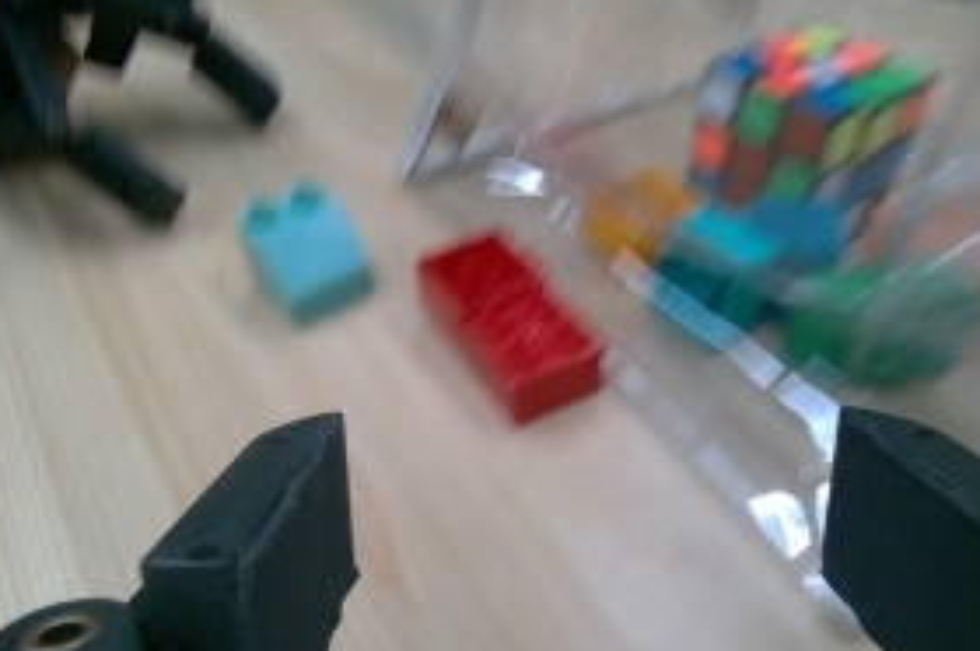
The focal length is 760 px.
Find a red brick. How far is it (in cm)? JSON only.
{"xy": [509, 320], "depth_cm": 22.7}
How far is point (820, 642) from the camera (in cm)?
17.7
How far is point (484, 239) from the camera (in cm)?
25.1
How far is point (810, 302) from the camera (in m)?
0.220
